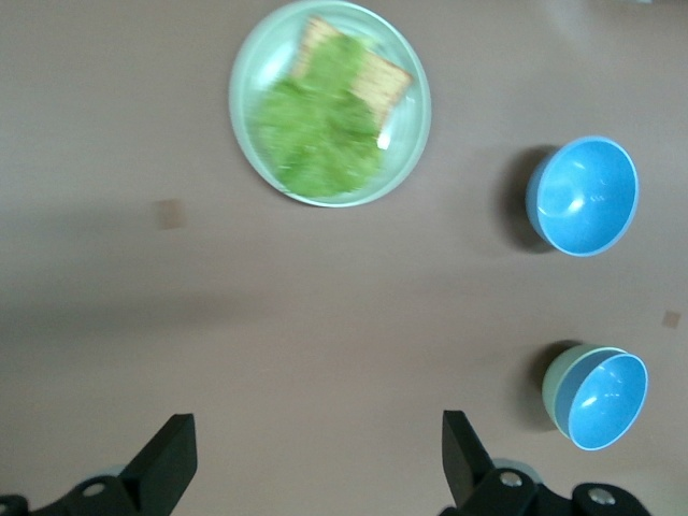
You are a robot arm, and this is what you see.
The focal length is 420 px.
What is the depth value of the point at <327, 231>, in metres?
0.466 meters
Who's farther from the camera here, the point at <112, 102> or the point at <432, 259>?
The point at <432, 259>
Which of the point at <165, 61> and the point at <247, 300> is at the greater distance from the camera?
The point at <247, 300>
How far away from the viewer does the point at <154, 185> sit, in metres?
0.417 meters
